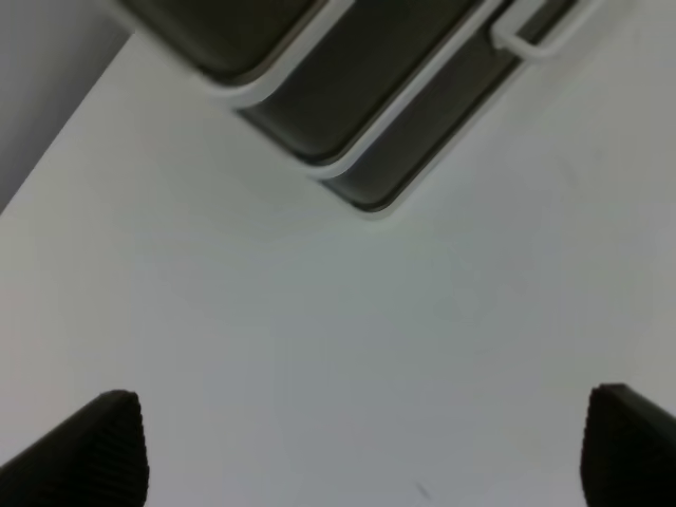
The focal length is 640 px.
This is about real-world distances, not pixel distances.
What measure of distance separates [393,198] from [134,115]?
220 mm

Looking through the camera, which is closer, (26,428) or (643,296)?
(643,296)

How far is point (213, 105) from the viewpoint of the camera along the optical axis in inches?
18.48

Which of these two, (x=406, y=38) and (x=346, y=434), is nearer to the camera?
(x=406, y=38)

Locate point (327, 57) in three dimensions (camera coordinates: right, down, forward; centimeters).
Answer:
(-0.4, -7.5, 25.1)

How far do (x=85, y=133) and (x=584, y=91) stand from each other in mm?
363

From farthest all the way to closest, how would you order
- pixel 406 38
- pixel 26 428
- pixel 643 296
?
pixel 26 428 → pixel 643 296 → pixel 406 38

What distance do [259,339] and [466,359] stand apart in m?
0.136

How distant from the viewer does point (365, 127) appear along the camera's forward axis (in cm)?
30.4

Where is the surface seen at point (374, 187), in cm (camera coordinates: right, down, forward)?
(2.2, -3.7, 37.5)

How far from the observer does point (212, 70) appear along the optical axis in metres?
0.219

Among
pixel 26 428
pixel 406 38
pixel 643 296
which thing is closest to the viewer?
pixel 406 38

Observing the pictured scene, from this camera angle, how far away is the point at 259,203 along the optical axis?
444 millimetres

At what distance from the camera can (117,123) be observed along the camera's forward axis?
19.47 inches

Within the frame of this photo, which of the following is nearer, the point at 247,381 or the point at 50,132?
the point at 247,381

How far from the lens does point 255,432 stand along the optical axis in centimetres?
41.5

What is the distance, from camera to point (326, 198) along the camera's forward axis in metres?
0.429

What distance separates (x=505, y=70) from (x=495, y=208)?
8.4 centimetres

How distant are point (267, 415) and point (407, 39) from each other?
0.250 m

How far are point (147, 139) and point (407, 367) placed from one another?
25.7 cm

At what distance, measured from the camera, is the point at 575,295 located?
0.370 metres

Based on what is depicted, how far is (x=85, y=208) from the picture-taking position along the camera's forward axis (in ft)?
1.607

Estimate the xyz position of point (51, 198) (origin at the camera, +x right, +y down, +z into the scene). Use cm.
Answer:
(-22.1, -4.1, 50.2)
